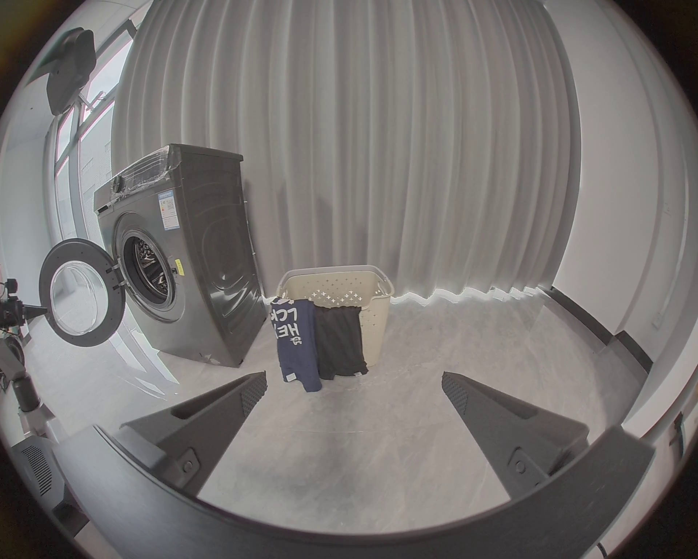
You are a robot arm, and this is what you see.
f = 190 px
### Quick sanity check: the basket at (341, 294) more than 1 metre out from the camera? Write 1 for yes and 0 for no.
0

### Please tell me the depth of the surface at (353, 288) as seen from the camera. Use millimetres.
About 819 millimetres from the camera.

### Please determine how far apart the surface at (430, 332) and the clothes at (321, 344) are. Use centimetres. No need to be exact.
I'd say 63 centimetres.

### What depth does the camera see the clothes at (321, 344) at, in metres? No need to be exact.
The clothes at (321, 344) sits about 0.55 metres away.

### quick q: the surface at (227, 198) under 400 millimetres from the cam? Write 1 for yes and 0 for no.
0

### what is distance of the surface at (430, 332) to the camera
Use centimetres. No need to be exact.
Roughly 91 centimetres from the viewpoint.

